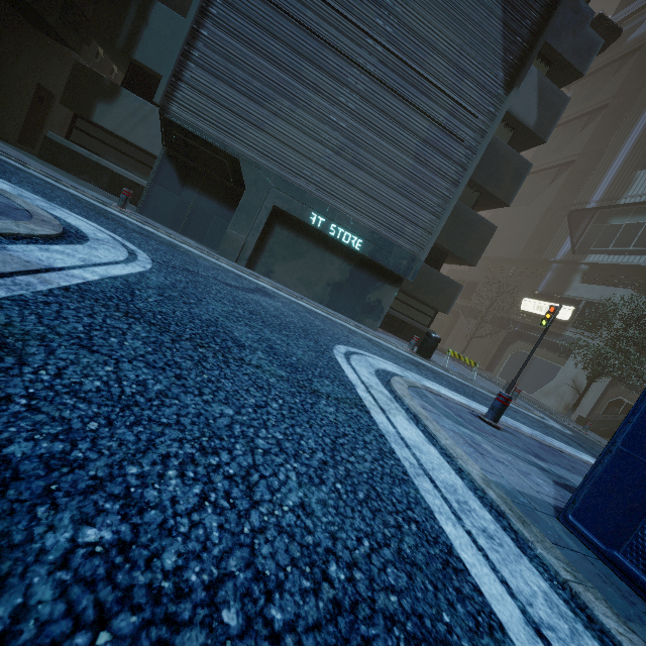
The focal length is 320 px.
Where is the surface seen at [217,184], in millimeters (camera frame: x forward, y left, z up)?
(10398, 3396, 4468)

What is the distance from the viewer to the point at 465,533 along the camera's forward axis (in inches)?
75.4

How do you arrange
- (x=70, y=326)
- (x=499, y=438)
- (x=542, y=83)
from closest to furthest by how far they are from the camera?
(x=70, y=326), (x=499, y=438), (x=542, y=83)

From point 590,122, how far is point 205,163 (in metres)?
43.2

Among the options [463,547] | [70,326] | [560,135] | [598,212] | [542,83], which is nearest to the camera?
[463,547]

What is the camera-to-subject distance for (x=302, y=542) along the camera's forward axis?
126 cm

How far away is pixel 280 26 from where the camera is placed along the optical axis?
29.6 feet

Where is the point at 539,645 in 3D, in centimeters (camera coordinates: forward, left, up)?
(136, -91, -136)

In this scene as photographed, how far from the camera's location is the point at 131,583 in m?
0.86

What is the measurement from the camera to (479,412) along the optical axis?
6266 mm

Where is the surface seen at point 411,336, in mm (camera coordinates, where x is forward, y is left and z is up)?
(15086, -4125, -636)

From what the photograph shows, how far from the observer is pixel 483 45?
10.0m

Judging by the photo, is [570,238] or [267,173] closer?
[267,173]

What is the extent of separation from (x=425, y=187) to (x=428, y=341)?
518 cm

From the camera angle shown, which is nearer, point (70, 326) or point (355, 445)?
point (70, 326)

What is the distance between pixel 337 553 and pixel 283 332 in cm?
340

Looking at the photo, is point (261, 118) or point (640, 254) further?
point (640, 254)

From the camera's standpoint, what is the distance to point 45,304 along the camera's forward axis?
2.04m

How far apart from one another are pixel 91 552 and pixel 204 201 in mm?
11067

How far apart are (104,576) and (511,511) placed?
2.72 metres

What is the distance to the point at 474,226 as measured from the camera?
569 inches

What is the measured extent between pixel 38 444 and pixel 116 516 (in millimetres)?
393

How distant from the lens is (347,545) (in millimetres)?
1366
